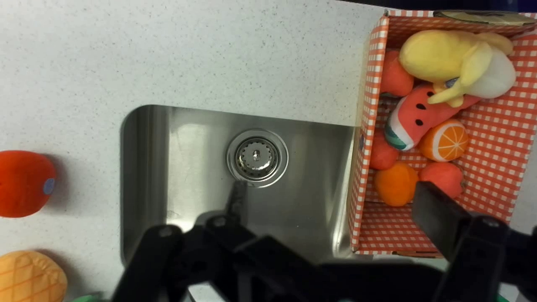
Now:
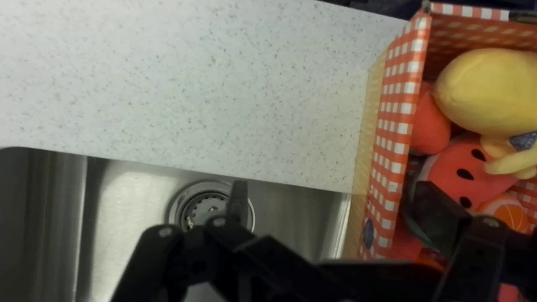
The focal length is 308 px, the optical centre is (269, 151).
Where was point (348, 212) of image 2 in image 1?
[353, 139]
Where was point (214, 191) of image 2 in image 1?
[258, 137]
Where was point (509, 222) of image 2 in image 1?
[453, 136]
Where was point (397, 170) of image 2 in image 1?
[373, 102]
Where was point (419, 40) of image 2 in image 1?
[383, 31]
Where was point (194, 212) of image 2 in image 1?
[243, 154]
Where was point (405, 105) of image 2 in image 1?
[377, 67]
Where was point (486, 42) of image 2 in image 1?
[427, 27]
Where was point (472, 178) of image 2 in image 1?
[425, 108]
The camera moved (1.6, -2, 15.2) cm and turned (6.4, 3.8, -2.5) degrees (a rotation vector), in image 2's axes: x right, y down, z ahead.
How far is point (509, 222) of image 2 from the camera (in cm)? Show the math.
Match in image 1: (453, 136)
Lens distortion: small
Corrected for the turn = (453, 136) rotated by (-6.4, -3.8, 2.5) degrees = (426, 178)
Parallax in x = 426 − 509 = -83 px
Pixels from centre = 426 − 269 = 157 px
Depth = (focal length × move right − pixels from centre × move ahead) ÷ parallax = (308 × 1.6 − 157 × 15.2) ÷ (-83) = (492.8 − 2386.4) ÷ (-83) = -1893.6 ÷ (-83) = 22.8 cm
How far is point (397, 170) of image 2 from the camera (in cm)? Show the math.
Match in image 1: (373, 102)
Lens distortion: small
Corrected for the turn = (373, 102) rotated by (-6.4, -3.8, 2.5) degrees = (351, 141)
Parallax in x = 351 − 397 = -46 px
Pixels from centre = 351 − 269 = 82 px
Depth = (focal length × move right − pixels from centre × move ahead) ÷ parallax = (308 × 1.6 − 82 × 15.2) ÷ (-46) = (492.8 − 1246.4) ÷ (-46) = -753.6 ÷ (-46) = 16.4 cm
